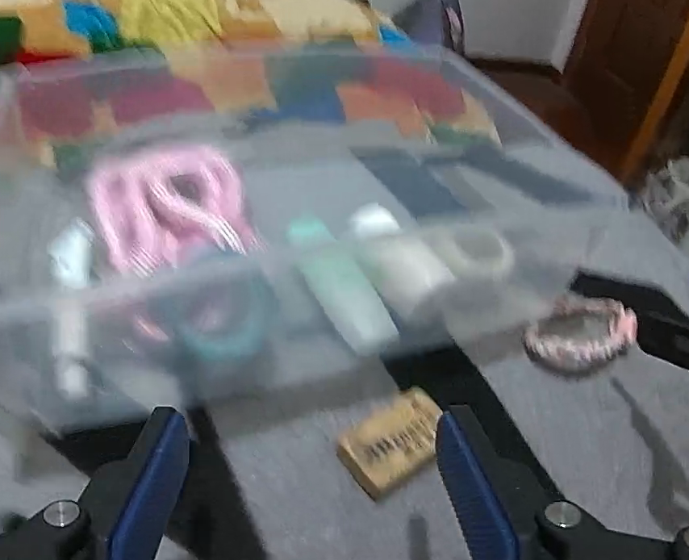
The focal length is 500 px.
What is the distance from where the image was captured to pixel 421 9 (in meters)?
1.588

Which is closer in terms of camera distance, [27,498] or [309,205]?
[27,498]

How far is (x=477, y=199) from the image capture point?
29.2 centimetres

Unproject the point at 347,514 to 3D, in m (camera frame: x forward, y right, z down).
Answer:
(0.155, 0.002, 0.079)

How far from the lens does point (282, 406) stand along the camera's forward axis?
0.181m

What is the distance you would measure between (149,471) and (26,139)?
0.684 ft

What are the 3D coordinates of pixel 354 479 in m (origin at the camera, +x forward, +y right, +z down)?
(0.164, 0.004, 0.070)

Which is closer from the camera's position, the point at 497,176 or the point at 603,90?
the point at 497,176

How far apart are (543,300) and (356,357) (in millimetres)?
98

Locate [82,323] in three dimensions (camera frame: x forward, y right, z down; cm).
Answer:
(11.9, -6.9, 1.2)

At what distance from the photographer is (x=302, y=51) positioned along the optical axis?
24.5 centimetres

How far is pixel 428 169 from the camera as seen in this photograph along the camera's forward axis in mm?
312

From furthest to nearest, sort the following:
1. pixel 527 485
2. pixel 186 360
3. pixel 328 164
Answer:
pixel 328 164 > pixel 186 360 > pixel 527 485

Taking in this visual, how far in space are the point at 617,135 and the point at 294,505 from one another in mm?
2318

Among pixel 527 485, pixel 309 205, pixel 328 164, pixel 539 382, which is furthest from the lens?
pixel 328 164

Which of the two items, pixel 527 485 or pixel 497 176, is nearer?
pixel 527 485

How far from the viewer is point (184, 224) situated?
204mm

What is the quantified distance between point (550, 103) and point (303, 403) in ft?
7.563

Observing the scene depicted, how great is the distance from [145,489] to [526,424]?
0.525 ft

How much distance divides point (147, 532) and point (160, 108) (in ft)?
0.707

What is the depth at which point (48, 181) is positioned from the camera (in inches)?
8.96

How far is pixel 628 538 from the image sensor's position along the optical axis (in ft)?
0.221

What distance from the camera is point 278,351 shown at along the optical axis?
167 millimetres
